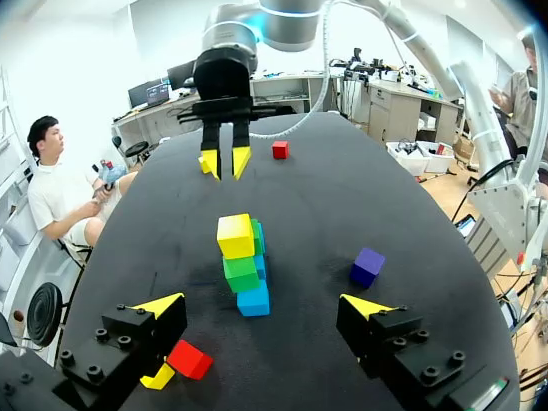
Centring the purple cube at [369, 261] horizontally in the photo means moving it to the left.
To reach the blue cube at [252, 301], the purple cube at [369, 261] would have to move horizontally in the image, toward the left.
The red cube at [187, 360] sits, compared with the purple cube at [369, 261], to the left in the photo.
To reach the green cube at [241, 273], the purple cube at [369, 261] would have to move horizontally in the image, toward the left.
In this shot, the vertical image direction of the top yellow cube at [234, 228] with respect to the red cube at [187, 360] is up.
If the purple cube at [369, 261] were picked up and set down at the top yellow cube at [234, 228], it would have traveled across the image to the left.
